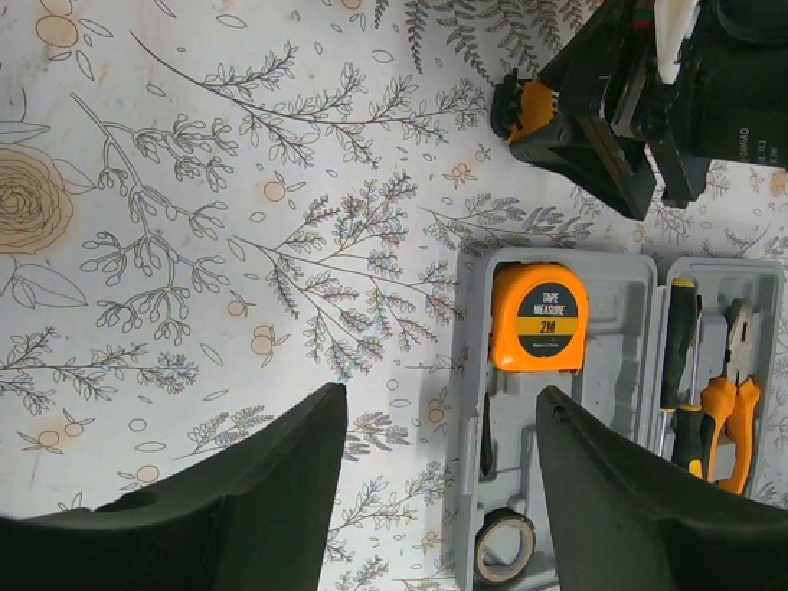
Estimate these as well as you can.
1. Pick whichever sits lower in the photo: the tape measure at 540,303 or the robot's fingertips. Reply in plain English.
The robot's fingertips are lower in the photo.
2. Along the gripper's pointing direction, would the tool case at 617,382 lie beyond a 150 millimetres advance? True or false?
False
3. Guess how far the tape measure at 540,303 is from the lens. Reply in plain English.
Depth: 292 millimetres.
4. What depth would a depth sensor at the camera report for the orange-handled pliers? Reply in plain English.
Estimated at 381 millimetres.
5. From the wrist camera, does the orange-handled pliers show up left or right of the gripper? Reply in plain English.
Easy: right.
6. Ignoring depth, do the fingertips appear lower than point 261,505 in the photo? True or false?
False.
